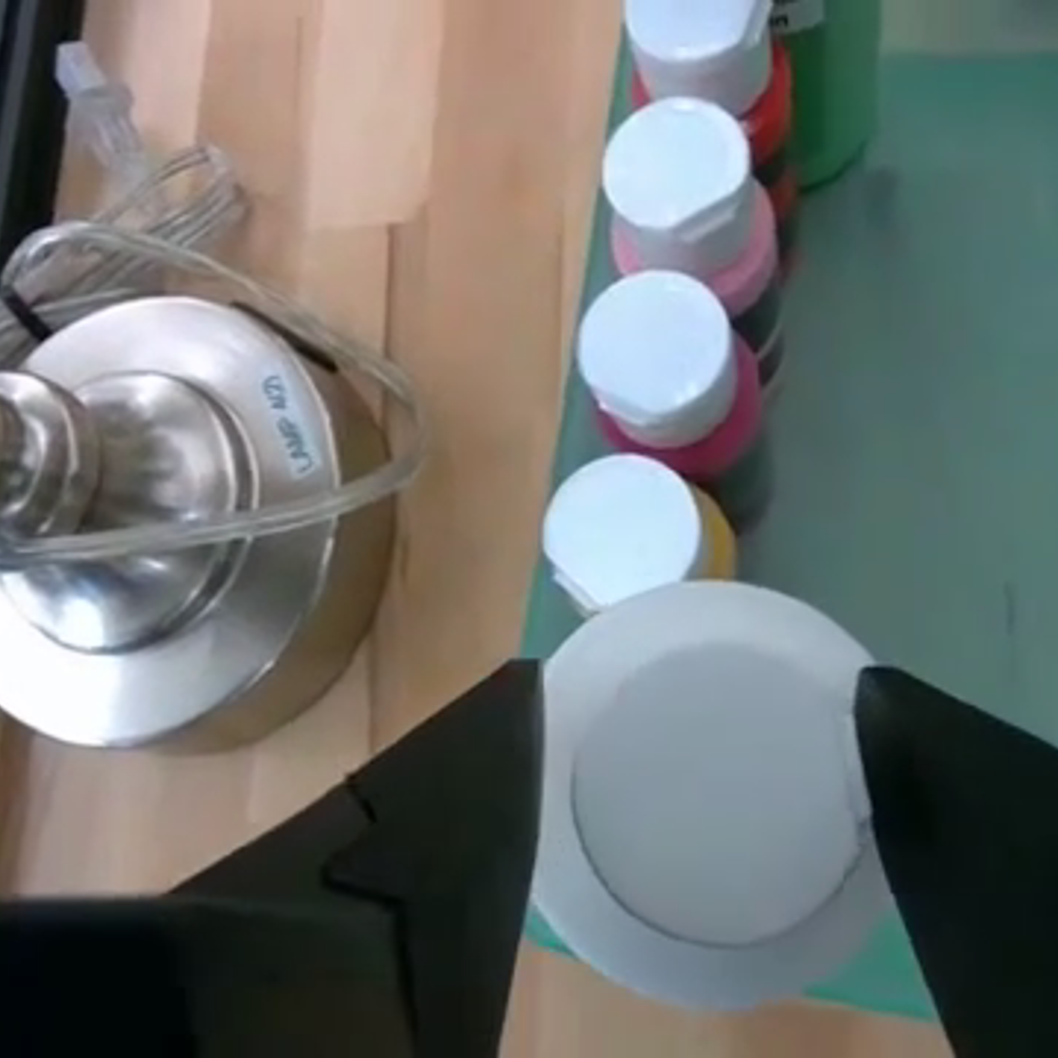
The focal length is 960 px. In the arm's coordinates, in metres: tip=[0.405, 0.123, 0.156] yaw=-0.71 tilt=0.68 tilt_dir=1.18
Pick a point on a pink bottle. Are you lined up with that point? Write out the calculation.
Pink bottle: at (662, 357)
Spot straight below the gripper: (704, 704)
Error right in the image ≈ -0.012 m
Error up in the image ≈ 0.063 m
Image right, in the arm's axes = (cos(yaw), sin(yaw)) = (cos(-0.71), sin(-0.71)) = (0.758, -0.652)
Image up, in the arm's axes = (-sin(yaw), cos(yaw)) = (0.652, 0.758)
Move = error right · image right + error up · image up = -0.012 · (0.758, -0.652) + 0.063 · (0.652, 0.758) = (0.032, 0.056) m
New position = tip + move = (0.405, 0.123) + (0.032, 0.056) = (0.437, 0.179) m
Length of the move = √(0.032² + 0.056²) = 0.064 m
Lined up (within 0.02 m)? 0.064 ≥ 0.02, so no
